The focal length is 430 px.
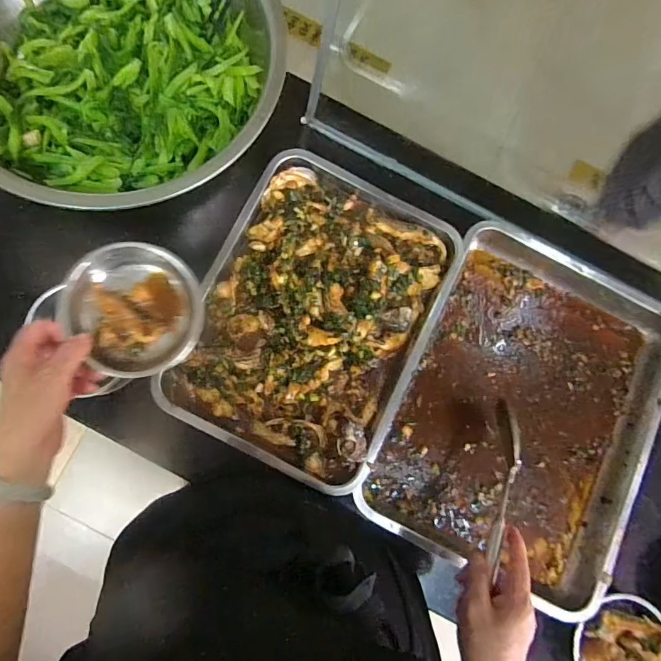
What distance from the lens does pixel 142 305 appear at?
43.9cm

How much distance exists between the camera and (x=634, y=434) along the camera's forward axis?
2.185ft

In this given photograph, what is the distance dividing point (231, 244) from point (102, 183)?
0.176 metres

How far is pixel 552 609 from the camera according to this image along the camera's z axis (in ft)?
1.955

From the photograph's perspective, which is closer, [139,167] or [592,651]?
[139,167]

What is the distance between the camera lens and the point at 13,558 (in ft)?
1.065

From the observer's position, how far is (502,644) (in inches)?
17.34

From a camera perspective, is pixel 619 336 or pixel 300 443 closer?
pixel 300 443

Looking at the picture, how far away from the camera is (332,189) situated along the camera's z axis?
61.4cm

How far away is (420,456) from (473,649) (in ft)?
0.728

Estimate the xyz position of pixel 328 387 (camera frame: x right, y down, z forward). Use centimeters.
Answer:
(-0.6, 7.5, 57.7)

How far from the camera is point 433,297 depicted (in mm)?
618

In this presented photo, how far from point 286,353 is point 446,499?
298 mm

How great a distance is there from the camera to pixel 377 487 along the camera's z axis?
0.592 m

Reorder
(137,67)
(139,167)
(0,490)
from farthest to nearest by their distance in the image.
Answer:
(137,67), (139,167), (0,490)

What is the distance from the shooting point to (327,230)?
2.001 feet

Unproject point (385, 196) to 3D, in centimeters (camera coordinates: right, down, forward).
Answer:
(7.3, -19.2, 63.2)

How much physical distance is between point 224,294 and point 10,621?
1.253 ft

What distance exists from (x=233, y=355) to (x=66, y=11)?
1.848ft

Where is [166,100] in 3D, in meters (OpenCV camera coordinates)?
(-0.214, -0.298, 0.535)

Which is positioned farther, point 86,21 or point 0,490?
point 86,21

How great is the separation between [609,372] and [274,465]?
1.680 feet

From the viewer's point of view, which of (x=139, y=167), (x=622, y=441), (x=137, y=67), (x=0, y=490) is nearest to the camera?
(x=0, y=490)
